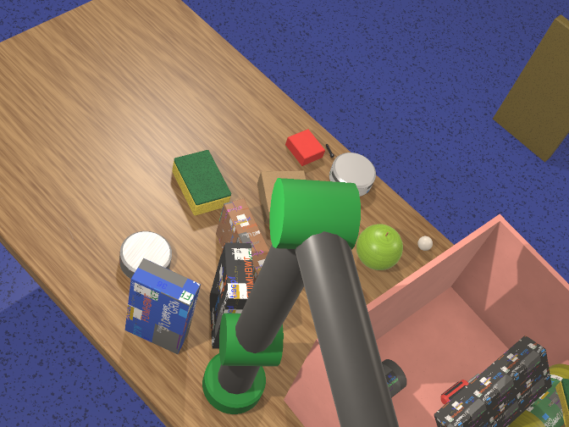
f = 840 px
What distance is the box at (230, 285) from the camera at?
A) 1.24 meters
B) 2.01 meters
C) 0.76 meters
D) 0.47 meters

A)

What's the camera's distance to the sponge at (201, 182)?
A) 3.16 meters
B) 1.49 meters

B)

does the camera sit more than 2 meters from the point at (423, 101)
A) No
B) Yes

B)

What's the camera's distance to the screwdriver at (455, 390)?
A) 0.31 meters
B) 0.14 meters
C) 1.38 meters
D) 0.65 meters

C)

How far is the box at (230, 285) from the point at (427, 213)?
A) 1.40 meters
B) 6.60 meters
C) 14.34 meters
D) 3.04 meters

A)

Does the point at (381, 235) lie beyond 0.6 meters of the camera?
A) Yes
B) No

A)

